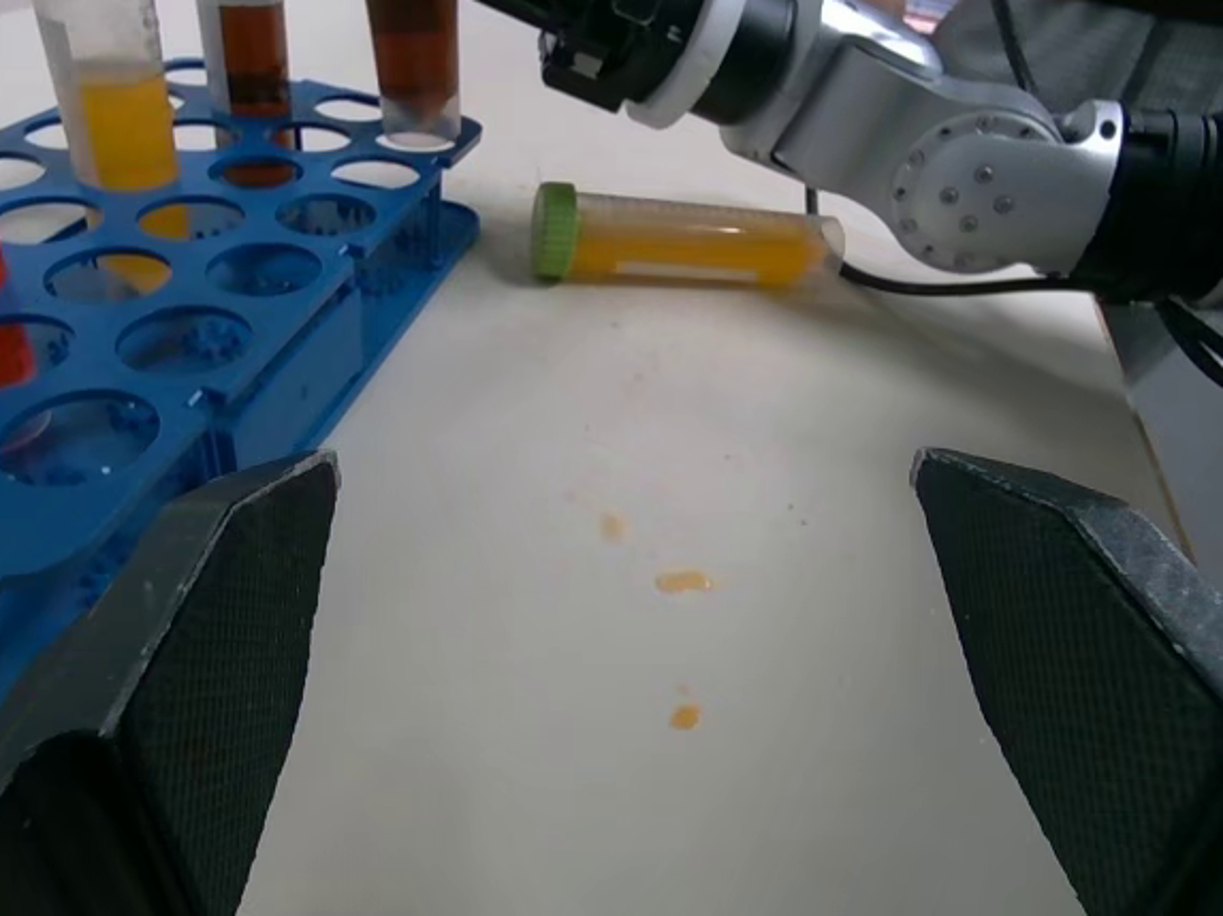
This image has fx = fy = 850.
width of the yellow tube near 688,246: 3.0 cm
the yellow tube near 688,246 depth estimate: 31.6 cm
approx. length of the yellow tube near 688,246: 12.1 cm
